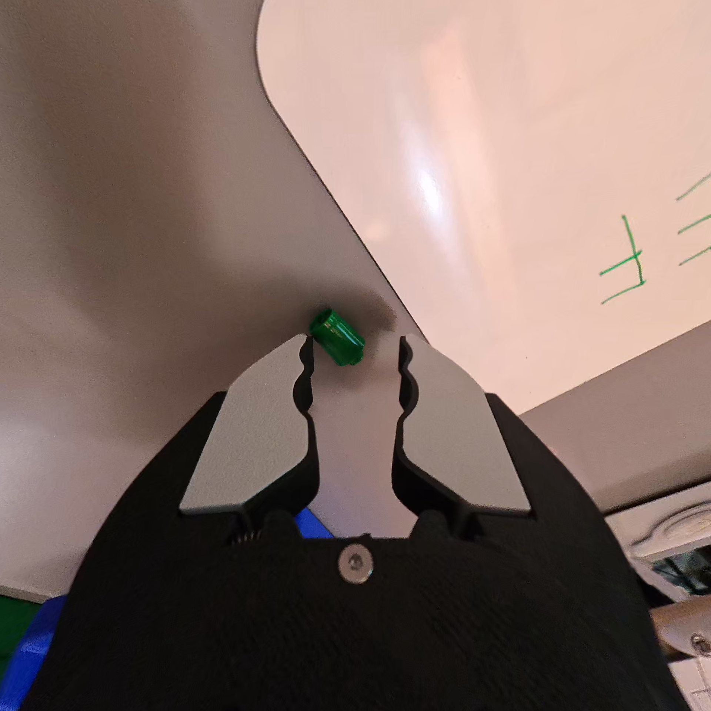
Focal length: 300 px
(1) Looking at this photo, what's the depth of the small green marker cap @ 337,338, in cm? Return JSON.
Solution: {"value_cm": 13.8}
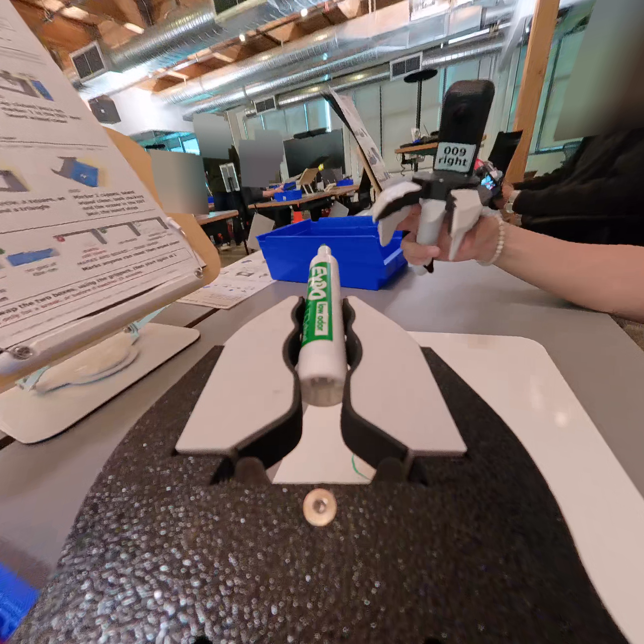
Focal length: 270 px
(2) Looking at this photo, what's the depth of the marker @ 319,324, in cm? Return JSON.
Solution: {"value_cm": 10.4}
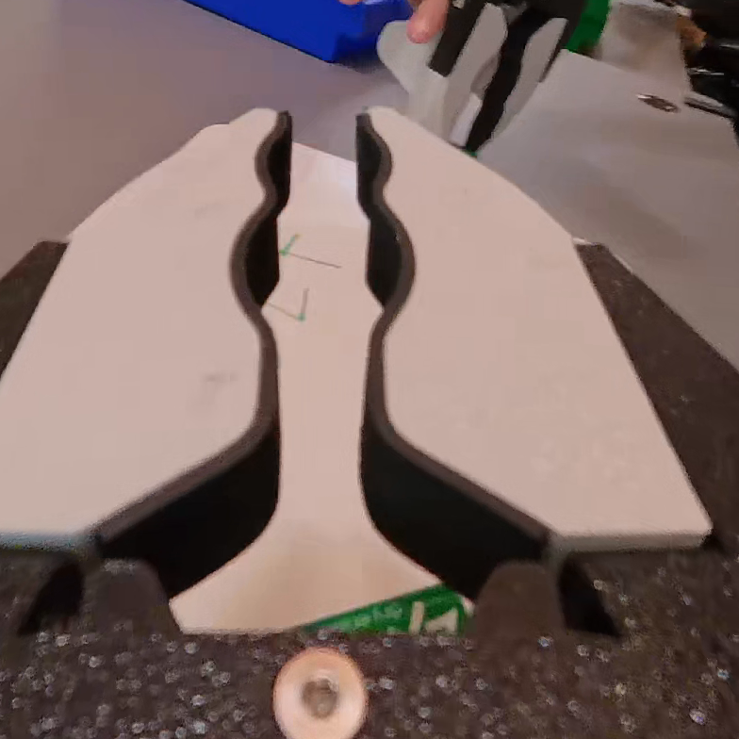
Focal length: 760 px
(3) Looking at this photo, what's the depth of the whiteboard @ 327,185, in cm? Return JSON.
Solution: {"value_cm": 37.3}
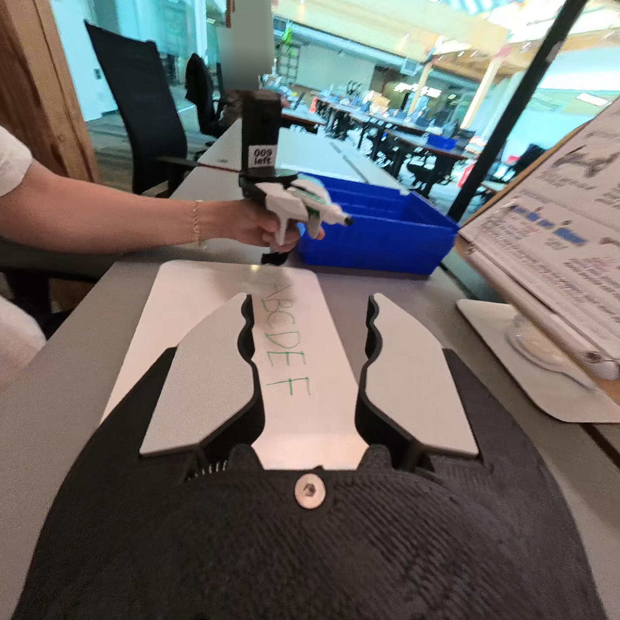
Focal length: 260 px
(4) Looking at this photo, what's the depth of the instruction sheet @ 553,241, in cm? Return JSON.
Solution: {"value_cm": 31.2}
